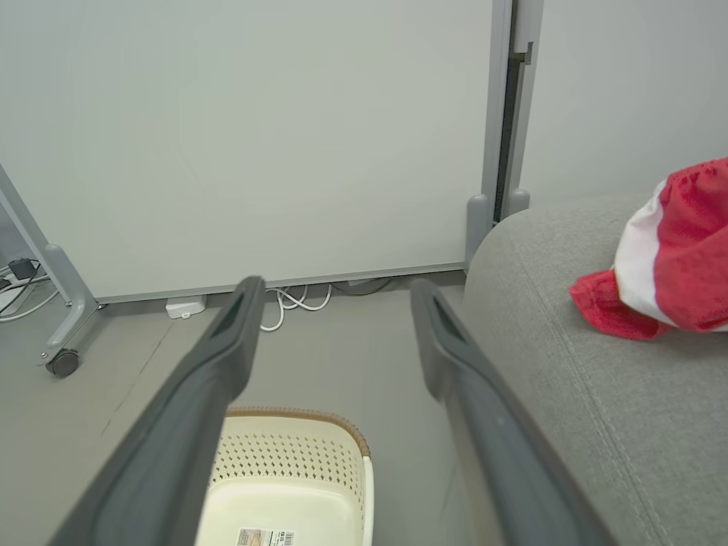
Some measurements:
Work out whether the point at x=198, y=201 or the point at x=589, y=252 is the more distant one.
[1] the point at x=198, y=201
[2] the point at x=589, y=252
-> 1
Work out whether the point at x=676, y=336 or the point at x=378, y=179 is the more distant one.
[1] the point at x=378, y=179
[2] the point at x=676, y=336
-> 1
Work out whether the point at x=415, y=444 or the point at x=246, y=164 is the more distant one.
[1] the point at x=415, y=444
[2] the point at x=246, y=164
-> 2
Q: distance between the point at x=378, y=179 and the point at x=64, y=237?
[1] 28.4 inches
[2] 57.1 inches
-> 1
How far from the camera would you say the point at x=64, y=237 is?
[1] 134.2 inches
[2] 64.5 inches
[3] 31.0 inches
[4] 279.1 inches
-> 3
